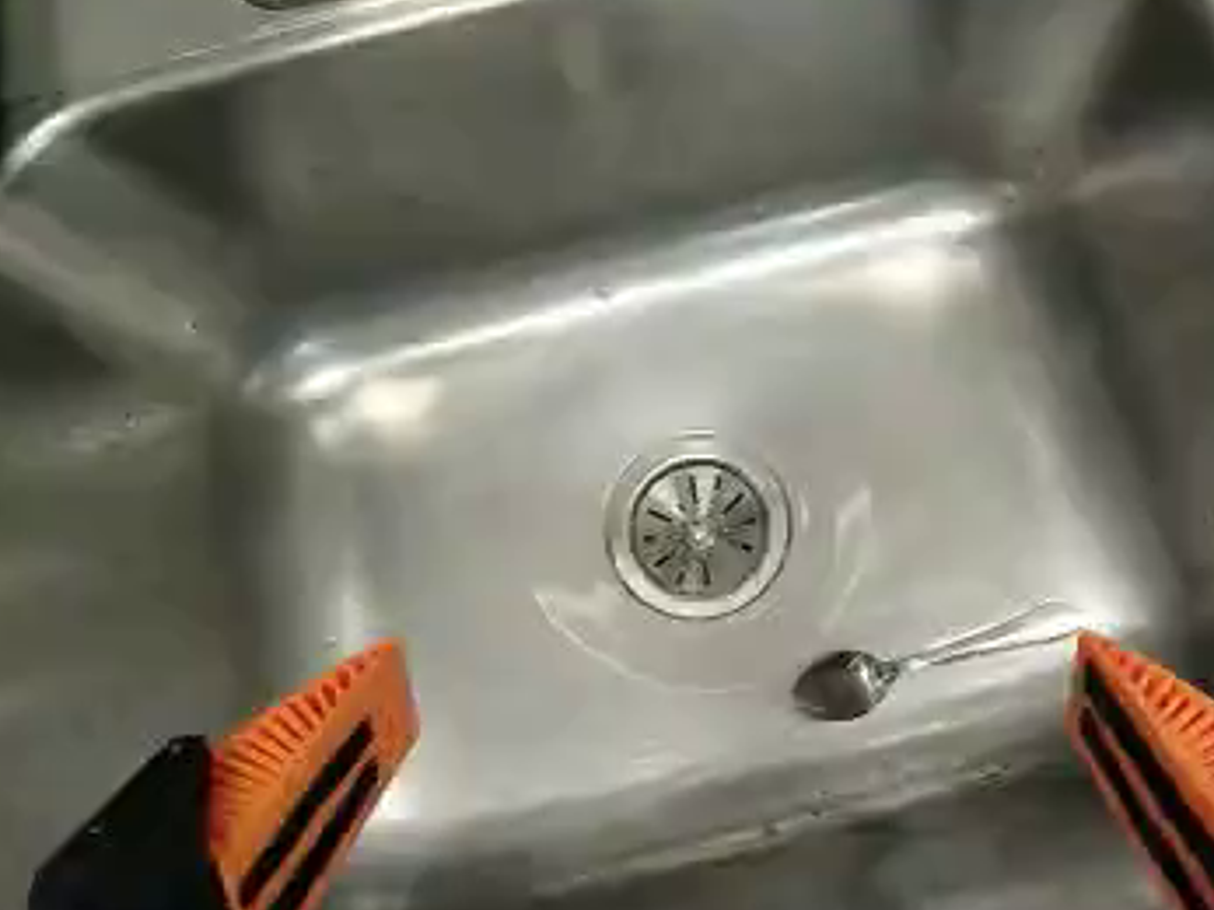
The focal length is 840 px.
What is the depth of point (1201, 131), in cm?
37.1
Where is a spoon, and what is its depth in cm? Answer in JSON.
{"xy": [851, 680], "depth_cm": 48.2}
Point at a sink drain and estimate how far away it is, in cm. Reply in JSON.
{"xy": [694, 516], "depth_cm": 51.1}
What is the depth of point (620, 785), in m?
0.474
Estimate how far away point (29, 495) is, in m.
0.334
